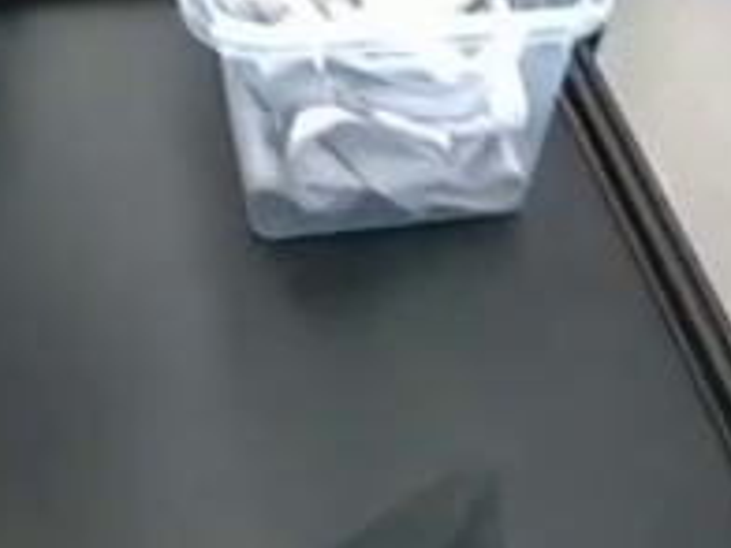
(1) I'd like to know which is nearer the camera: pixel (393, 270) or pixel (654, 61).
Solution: pixel (393, 270)
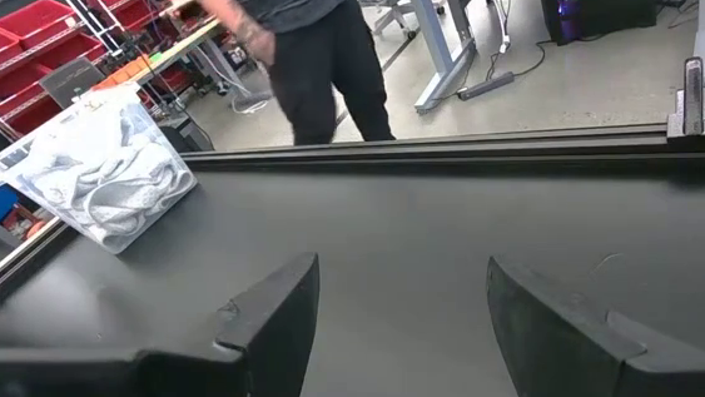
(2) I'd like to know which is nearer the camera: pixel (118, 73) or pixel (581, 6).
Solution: pixel (581, 6)
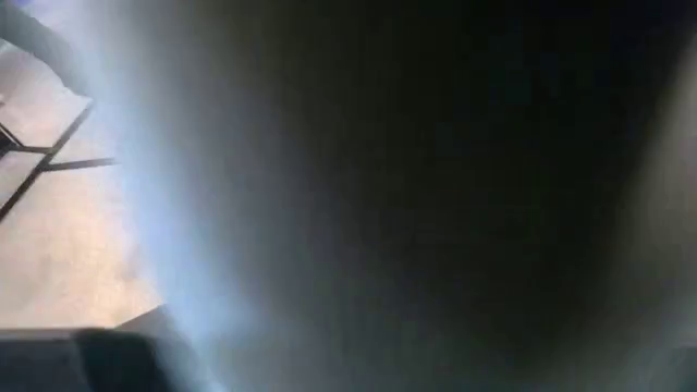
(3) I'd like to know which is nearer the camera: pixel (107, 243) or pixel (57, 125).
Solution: pixel (107, 243)
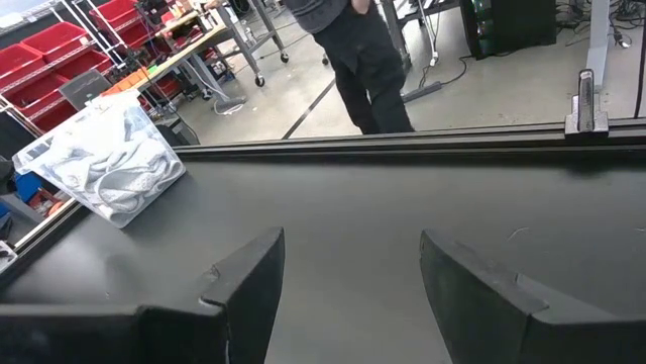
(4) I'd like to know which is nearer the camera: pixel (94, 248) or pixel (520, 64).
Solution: pixel (94, 248)
